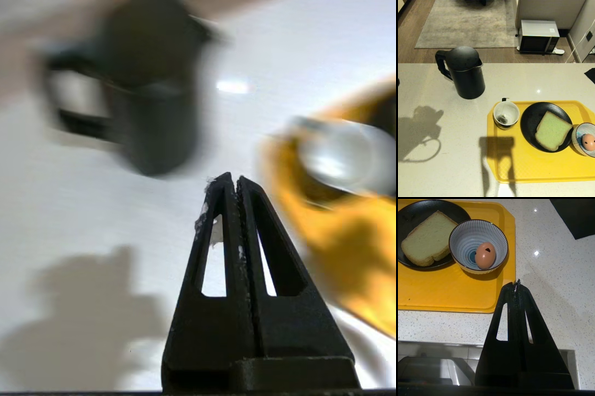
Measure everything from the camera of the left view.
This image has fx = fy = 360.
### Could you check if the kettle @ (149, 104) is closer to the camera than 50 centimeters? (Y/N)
Y

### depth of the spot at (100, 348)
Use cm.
44.0 centimeters

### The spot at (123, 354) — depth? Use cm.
43.7 centimeters

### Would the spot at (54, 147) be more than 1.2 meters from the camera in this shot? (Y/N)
N

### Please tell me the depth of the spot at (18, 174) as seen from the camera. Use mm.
520 millimeters

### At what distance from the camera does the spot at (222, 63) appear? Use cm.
57.8 centimeters

